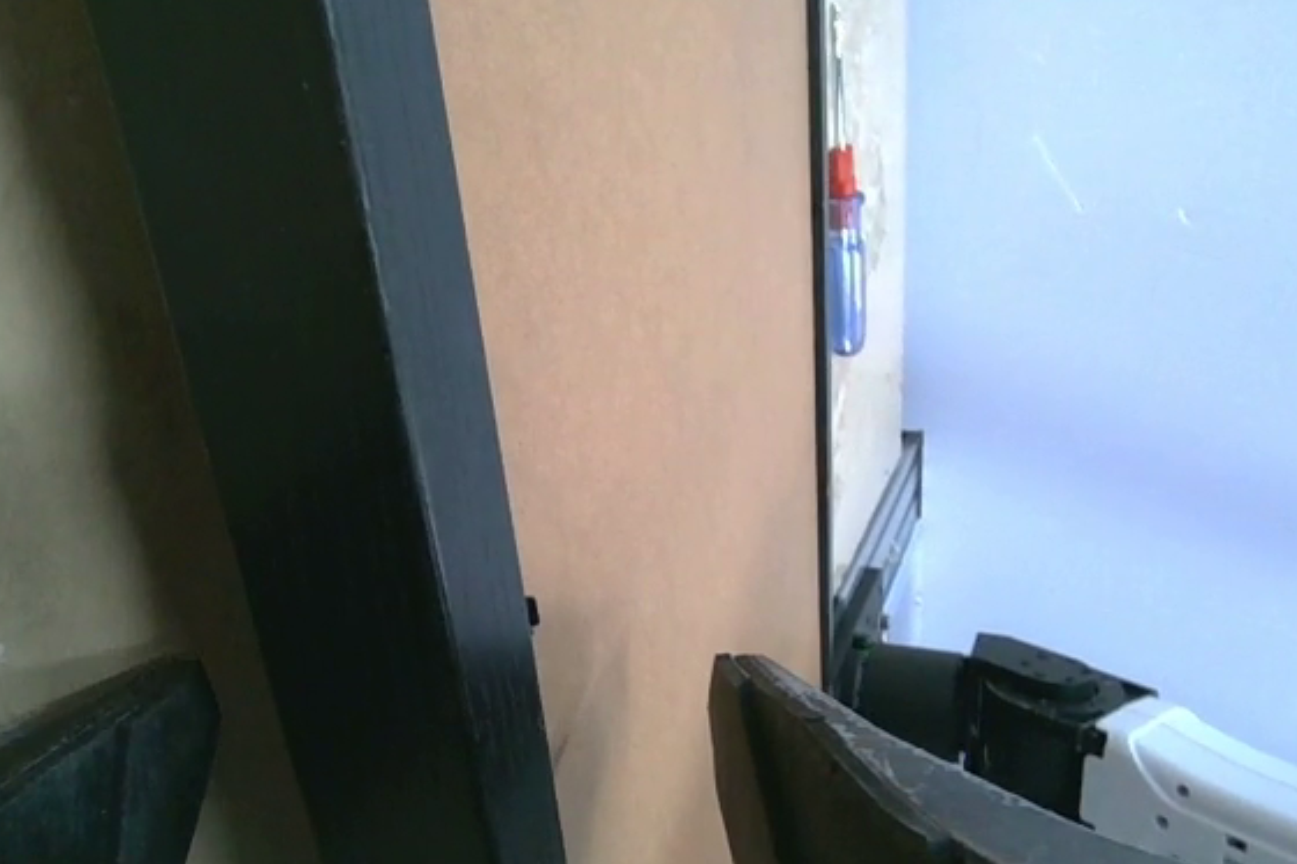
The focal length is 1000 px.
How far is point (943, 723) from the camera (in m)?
0.529
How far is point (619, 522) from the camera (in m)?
0.266
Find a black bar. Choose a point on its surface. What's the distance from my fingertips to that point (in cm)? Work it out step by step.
Where the fingertips would meet: pixel (463, 681), depth ≈ 14.8 cm
Black bar: pixel (265, 40), depth ≈ 9.7 cm
Forward = object depth − fingertip depth = 9.7 − 14.8 = -5.1 cm
Right of the fingertips ≈ -1.7 cm
Down from the fingertips ≈ -7.1 cm
Total distance = √(forward² + right² + down²) = √((-5.1)² + (-1.7)² + (-7.1)²) = 8.9 cm
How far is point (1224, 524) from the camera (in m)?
0.698
